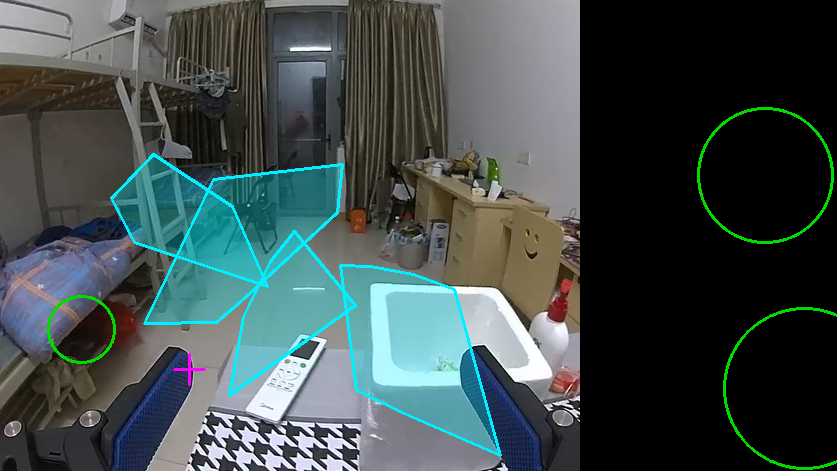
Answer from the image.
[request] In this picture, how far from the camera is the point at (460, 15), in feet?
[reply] Depth: 8.3 feet.
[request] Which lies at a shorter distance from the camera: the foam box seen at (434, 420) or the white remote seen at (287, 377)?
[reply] Pretty sure it's the foam box.
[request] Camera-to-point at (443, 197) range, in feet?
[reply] I'd say 7.9 feet.
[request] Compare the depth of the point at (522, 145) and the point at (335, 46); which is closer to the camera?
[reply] Looks like the point at (522, 145).
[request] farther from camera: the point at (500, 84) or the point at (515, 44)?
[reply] The point at (500, 84).
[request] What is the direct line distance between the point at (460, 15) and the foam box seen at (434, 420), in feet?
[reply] 12.5 feet or so.
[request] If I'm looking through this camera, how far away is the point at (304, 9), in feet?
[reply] About 10.6 feet from the camera.
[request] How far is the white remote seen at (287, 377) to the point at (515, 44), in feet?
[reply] ~8.8 feet
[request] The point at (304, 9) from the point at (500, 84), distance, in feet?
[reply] I get 8.1 feet.
